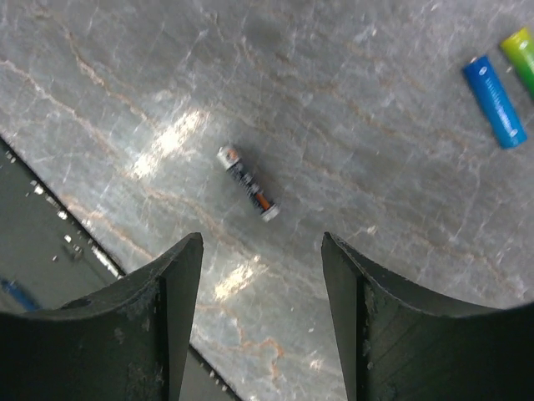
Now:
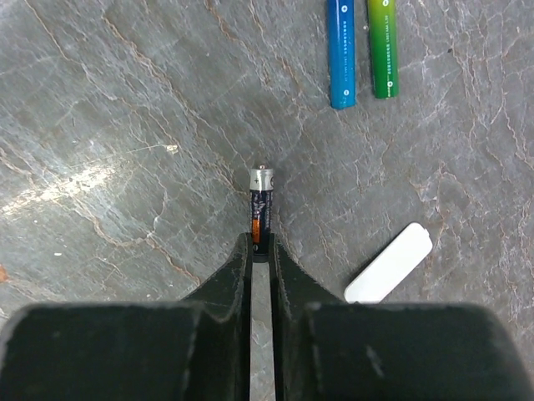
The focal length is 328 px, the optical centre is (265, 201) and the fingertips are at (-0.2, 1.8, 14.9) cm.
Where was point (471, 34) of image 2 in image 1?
out of view
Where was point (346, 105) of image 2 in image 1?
[518, 140]
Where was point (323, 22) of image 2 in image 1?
[465, 85]
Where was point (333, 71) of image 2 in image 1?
[491, 117]
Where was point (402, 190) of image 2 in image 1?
out of view
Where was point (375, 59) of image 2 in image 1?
[532, 90]
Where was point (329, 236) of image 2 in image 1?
out of view
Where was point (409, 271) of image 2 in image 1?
out of view
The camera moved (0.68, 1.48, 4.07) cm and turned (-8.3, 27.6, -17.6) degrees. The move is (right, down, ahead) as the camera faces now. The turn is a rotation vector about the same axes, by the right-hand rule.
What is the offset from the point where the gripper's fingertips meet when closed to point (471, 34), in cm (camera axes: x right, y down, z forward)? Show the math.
Same point in image 1: out of view, so can't triangulate
Estimated depth ≈ 15.2 cm
Right of the camera ≈ 9.7 cm
Down from the camera ≈ -7.8 cm
From the fingertips = (right, down, depth) − fingertips = (9.7, -7.8, 15.2) − (-0.2, 1.8, 14.9) = (9.9, -9.6, 0.3) cm
Would the fingertips close on that exact spot? no
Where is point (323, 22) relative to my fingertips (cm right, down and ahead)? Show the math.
Same point in image 1: (465, 85)
Lens distortion: small
With the camera's turn undone = (465, 85) rotated by (8.3, -27.6, 17.6) degrees = (321, 90)
Parallax in y = 90 − 22 = 68 px
Pixels from centre = 90 − 201 = -111 px
Depth = (focal length × move down − pixels from centre × move ahead) ÷ parallax = (328 × 1.48 − (-111) × 4.07) ÷ 68 = (485.44 − (-451.77)) ÷ 68 = 937.21 ÷ 68 = 13.8 cm
Right of the camera = (x − centre x) × depth ÷ focal length = (323 − 265) × 13.8 ÷ 328 = 2.4 cm
Down from the camera = (y − centre y) × depth ÷ focal length = (22 − 201) × 13.8 ÷ 328 = -7.5 cm
From the fingertips = (right, down, depth) − fingertips = (2.4, -7.5, 13.8) − (-0.2, 1.8, 14.9) = (2.6, -9.3, -1.1) cm
Would the fingertips close on that exact spot? no
